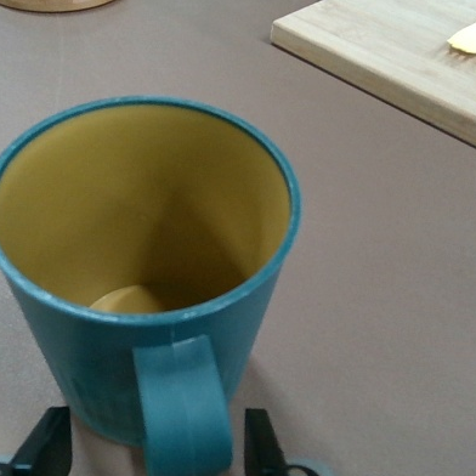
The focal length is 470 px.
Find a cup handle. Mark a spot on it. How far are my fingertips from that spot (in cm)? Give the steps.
Where the fingertips would meet: at (156, 447), depth: about 16.4 cm
Cup handle: at (188, 440), depth: about 9.9 cm
Ahead = object depth - fingertip depth = 9.9 - 16.4 = -6.5 cm
Right of the fingertips: about 1.1 cm
Down from the fingertips: about -2.7 cm
Total distance = sqrt(ahead^2 + right^2 + down^2) = sqrt((-6.5)^2 + 1.1^2 + (-2.7)^2) = 7.1 cm
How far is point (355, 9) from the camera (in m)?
0.38
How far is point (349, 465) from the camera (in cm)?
17.4
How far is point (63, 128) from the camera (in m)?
0.14
